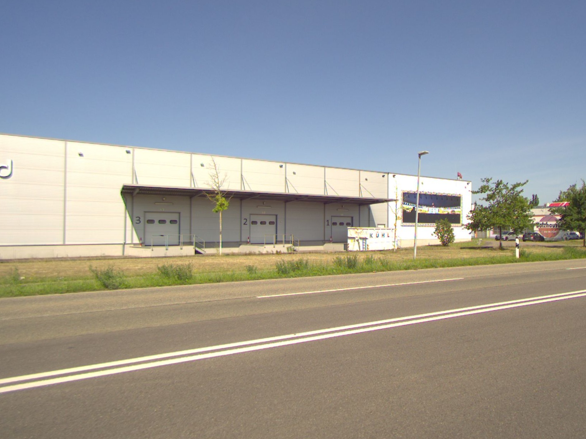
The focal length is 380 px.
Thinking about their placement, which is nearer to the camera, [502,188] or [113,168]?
[502,188]

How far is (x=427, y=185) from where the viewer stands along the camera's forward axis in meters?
51.0

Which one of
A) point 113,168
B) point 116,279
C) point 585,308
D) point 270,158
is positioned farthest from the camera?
point 270,158

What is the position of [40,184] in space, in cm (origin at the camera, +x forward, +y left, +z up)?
(3171, 2012, 267)

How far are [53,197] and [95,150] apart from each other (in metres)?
4.89

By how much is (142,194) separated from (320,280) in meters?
28.9

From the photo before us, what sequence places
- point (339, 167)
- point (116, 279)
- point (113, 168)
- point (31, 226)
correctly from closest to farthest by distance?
point (116, 279) < point (31, 226) < point (113, 168) < point (339, 167)

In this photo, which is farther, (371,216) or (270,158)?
(371,216)

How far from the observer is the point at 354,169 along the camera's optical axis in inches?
1801

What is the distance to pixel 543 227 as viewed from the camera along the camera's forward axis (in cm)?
7095

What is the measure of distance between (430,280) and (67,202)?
31.9m

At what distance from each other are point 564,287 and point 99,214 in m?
34.1

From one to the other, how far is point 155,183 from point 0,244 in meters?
12.4

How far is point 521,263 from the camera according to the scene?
15.0m

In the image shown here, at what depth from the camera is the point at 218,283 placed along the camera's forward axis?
10072 mm

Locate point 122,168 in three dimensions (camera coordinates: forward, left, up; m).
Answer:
(34.36, 14.90, 4.36)

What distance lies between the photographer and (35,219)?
1242 inches

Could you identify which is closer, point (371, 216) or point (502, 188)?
point (502, 188)

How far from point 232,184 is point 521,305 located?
34.3 metres

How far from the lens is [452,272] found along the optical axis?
11.9 metres

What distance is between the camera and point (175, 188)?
111 feet

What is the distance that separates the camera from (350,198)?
1654 inches

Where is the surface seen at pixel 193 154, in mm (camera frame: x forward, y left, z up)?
(37118, 9523, 6051)
